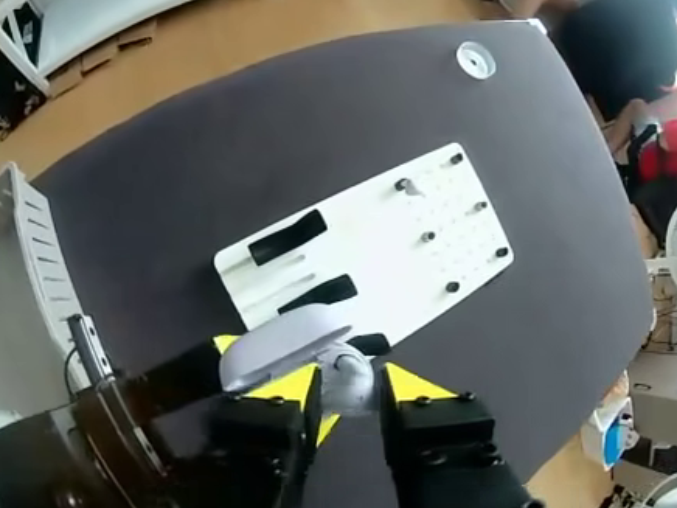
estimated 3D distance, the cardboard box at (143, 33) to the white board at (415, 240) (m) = 1.430
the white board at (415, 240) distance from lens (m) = 0.335
